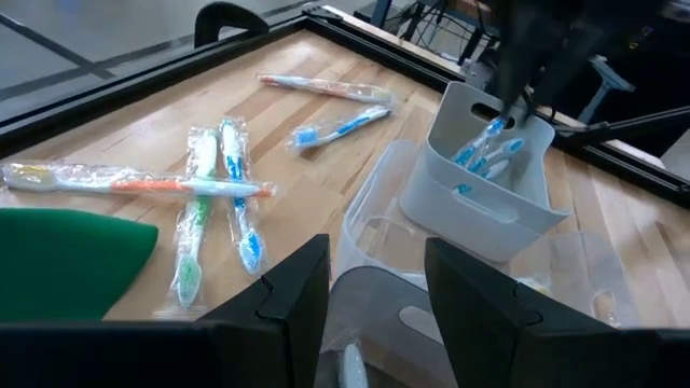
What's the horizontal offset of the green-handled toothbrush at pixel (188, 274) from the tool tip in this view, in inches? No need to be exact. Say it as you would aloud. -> Left by four inches
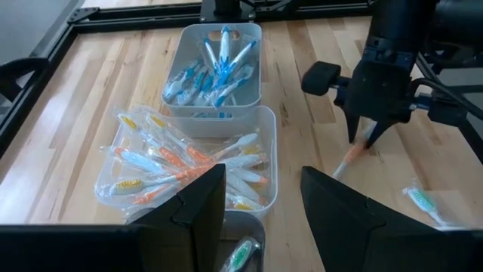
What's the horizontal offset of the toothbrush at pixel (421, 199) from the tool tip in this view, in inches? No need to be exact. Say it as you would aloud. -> Right by nine inches
